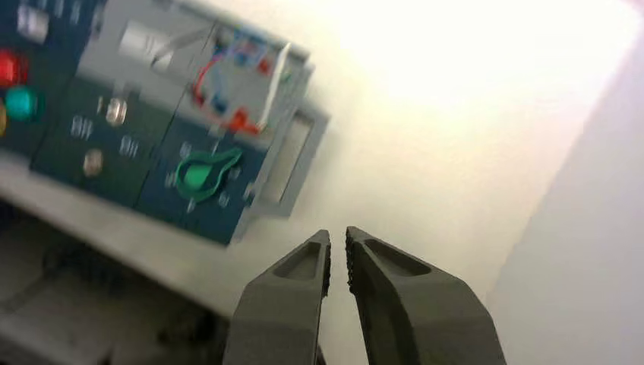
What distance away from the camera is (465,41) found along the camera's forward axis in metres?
0.469

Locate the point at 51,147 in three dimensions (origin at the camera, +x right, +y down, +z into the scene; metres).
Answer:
(-0.262, -0.033, 0.312)

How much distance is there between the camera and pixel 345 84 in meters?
0.446

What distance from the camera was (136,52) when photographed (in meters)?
0.324

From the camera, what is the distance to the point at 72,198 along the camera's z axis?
1.286 feet

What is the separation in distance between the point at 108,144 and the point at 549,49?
1.993ft

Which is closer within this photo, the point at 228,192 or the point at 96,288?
the point at 228,192

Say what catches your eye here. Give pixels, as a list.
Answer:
- red wire (198,86)

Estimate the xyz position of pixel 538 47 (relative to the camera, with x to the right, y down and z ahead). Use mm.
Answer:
(332, -203, 485)

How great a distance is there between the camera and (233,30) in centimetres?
33.6

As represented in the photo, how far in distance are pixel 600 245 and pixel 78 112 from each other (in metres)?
0.602

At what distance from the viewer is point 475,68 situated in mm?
471

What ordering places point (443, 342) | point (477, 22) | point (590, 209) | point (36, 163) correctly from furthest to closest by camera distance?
1. point (477, 22)
2. point (590, 209)
3. point (36, 163)
4. point (443, 342)

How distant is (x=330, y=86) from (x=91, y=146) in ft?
0.947

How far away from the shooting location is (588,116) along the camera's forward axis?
19.56 inches

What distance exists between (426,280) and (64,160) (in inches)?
14.31

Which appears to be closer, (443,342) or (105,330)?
(443,342)

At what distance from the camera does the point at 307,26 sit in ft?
1.440
